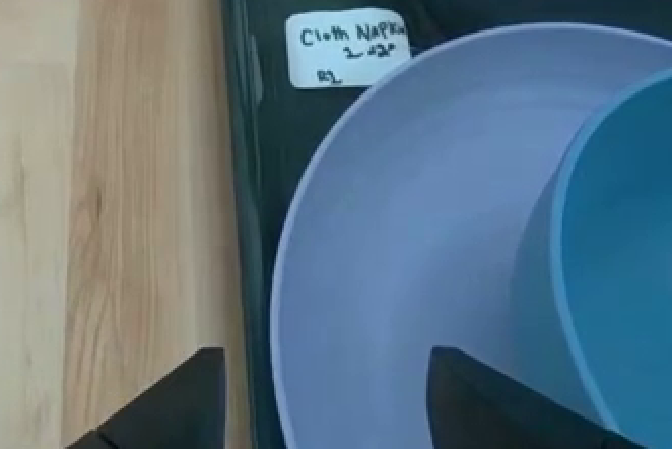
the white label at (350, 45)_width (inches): 2.0
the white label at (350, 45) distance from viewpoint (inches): 10.6
